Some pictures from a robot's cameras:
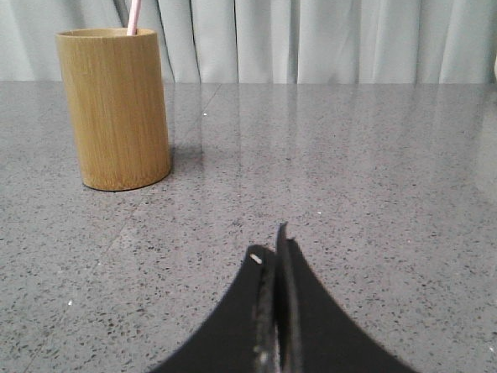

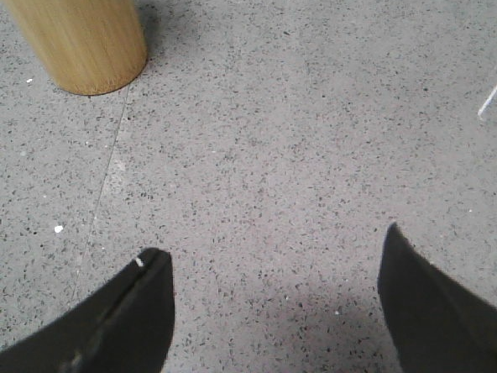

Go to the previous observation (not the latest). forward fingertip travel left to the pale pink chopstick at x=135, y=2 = 0.309 m
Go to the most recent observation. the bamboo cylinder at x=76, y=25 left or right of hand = left
